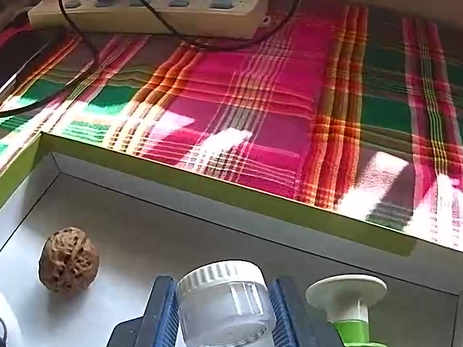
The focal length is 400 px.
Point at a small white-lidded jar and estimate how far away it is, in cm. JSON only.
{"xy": [224, 299], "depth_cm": 10.3}
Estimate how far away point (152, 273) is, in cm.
18.5
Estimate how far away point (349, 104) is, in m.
0.262
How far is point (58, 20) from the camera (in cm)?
36.2
